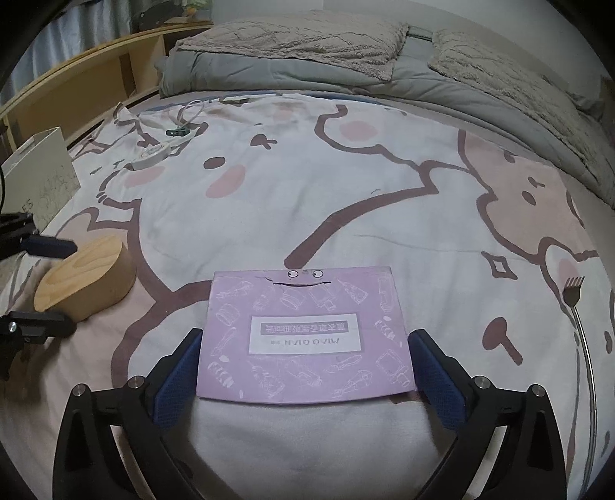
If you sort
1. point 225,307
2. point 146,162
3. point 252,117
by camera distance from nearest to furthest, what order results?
point 225,307
point 146,162
point 252,117

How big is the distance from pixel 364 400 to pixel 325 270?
6.6cm

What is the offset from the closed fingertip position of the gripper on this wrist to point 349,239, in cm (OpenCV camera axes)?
(2.3, -5.1, 1.1)

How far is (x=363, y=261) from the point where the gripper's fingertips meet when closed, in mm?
48

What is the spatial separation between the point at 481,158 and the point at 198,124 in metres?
0.393

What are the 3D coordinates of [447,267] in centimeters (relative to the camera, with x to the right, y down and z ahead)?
(8.4, 0.2, 12.8)

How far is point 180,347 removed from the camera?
0.284 ft

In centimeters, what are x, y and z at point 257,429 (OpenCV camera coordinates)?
(-2.0, 6.5, 7.6)

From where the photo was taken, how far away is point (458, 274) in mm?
125

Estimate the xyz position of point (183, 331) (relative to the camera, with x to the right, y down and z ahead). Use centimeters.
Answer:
(-6.1, 3.3, 10.1)

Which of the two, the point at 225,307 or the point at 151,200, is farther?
the point at 151,200

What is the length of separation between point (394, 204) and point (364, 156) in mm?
72

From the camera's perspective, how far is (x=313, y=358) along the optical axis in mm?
94

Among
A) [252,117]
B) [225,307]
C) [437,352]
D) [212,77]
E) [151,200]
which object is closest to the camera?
[437,352]

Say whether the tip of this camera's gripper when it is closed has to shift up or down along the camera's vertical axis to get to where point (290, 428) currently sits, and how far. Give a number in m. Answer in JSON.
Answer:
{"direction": "down", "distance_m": 0.027}

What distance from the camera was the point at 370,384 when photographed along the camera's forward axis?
0.285 ft

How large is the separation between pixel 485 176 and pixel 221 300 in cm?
29.1

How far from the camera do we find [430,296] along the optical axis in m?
0.115

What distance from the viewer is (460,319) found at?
4.16 inches

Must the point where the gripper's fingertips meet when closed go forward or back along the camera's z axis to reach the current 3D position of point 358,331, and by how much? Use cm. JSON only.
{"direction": "back", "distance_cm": 2.8}

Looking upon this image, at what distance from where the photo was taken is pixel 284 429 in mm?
76

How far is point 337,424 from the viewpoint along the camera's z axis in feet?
0.255

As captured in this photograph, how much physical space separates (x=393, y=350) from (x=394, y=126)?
0.250 metres

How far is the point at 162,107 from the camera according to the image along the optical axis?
402 mm

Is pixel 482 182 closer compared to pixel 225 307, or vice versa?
pixel 225 307

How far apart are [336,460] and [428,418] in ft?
0.139

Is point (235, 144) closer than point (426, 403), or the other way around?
point (426, 403)
